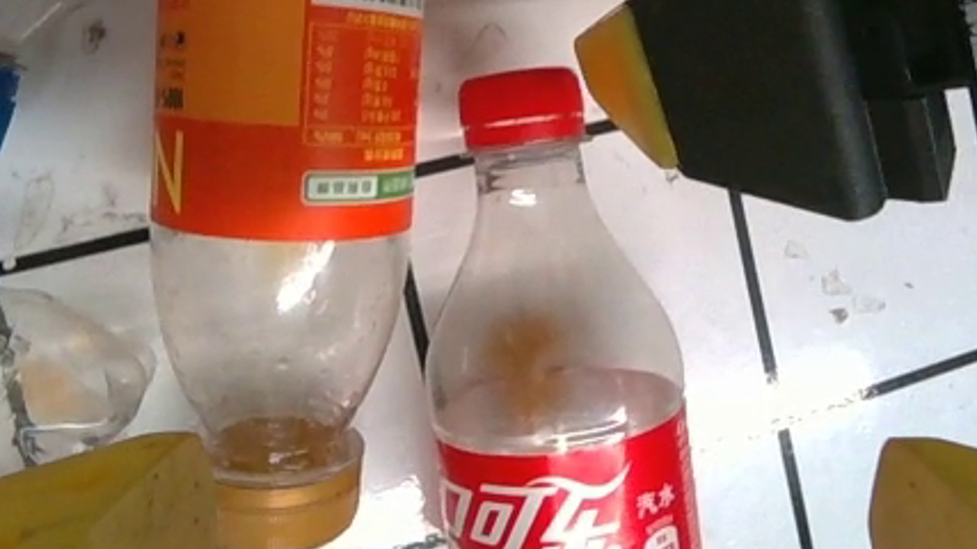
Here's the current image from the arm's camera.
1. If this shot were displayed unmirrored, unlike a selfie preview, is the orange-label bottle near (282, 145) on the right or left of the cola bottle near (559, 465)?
left
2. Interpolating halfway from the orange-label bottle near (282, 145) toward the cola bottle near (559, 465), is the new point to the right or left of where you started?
right
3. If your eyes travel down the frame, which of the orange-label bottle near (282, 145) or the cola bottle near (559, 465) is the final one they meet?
the cola bottle
